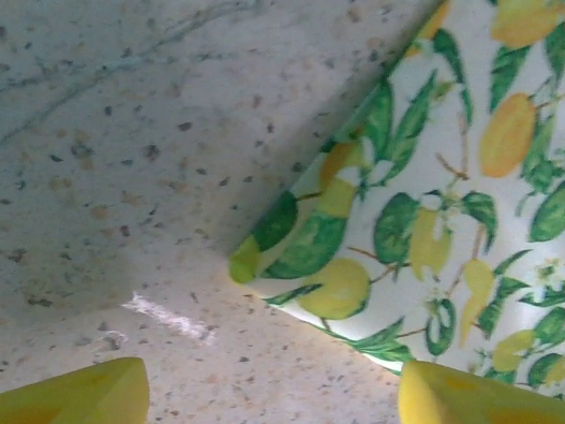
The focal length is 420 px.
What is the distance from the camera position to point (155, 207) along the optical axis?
0.096 meters

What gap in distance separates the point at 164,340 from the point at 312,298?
4.2 cm

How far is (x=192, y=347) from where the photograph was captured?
0.116 meters

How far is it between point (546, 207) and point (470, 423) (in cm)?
10.2

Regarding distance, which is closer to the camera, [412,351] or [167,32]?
[167,32]

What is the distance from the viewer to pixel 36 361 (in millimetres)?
99

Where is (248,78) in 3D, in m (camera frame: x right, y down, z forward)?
(-0.008, -0.029, 0.093)

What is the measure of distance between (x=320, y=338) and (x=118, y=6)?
108 millimetres

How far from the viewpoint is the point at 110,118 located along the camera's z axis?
0.278 feet

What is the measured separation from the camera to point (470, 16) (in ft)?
0.357

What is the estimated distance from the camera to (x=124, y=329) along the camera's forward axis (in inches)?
4.14

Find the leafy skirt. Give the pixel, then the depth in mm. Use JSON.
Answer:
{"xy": [480, 187], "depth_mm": 128}

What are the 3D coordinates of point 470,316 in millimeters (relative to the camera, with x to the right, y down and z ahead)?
(66, 37, 147)

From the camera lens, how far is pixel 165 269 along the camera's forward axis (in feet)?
0.339

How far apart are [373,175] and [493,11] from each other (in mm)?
52

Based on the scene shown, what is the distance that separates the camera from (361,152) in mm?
107

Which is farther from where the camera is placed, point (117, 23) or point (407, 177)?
point (407, 177)

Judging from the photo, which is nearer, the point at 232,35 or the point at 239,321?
the point at 232,35
